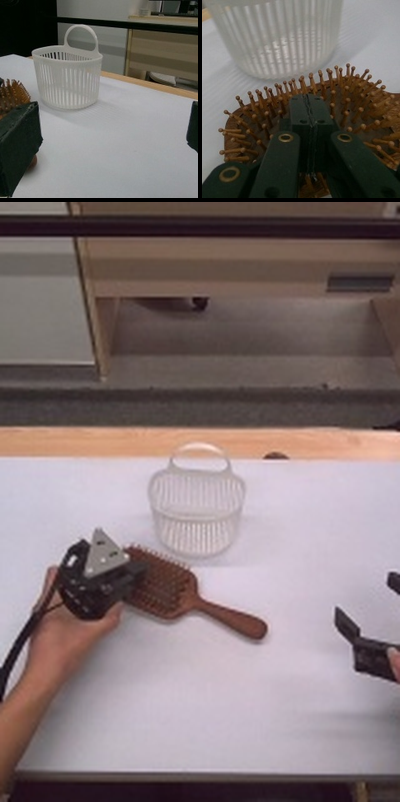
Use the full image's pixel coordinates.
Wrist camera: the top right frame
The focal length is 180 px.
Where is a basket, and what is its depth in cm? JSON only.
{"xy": [276, 36], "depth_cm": 14.0}
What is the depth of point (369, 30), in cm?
22.5
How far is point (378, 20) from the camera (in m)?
0.237
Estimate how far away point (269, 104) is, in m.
0.127
